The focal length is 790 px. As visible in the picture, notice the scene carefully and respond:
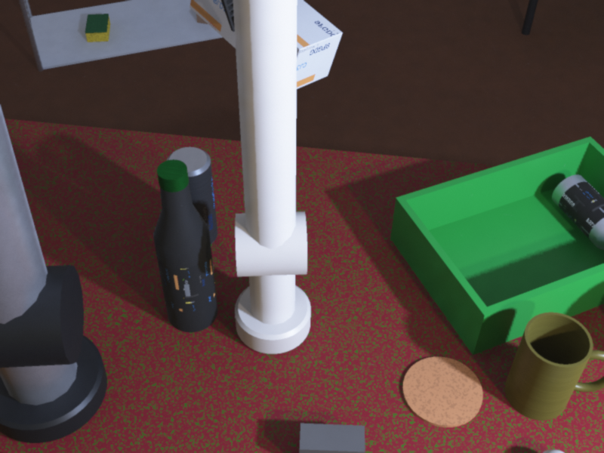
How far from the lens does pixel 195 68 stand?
8.244ft

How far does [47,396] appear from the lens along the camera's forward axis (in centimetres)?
81.3

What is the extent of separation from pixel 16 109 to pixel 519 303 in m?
1.897

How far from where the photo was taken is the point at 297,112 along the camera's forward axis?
236.4 cm

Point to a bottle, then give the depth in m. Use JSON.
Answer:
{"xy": [183, 253], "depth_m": 0.826}

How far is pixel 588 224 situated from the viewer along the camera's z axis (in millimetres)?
1007

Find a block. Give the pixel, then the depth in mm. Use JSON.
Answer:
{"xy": [331, 439], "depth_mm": 793}

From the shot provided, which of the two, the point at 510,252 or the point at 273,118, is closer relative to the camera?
the point at 273,118

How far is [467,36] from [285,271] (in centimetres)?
204.8

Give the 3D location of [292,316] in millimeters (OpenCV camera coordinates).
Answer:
(-11, 103, 900)

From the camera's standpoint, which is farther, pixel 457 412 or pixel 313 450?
pixel 457 412

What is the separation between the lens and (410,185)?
1.105 m

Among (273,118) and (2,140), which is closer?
(2,140)

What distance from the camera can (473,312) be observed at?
0.876m

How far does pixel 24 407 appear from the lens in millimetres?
816

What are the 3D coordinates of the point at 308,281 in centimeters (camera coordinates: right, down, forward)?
(0.8, 6.9, 98.2)

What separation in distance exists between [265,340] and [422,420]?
193 mm

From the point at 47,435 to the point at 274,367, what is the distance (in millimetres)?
251

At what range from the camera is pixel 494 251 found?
3.334 ft

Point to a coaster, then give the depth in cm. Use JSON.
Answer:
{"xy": [442, 392], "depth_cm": 86.9}
